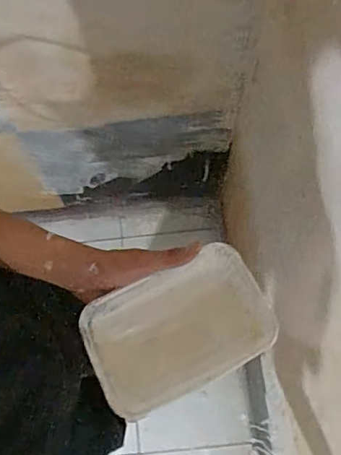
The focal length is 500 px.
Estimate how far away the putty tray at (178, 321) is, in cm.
50.0
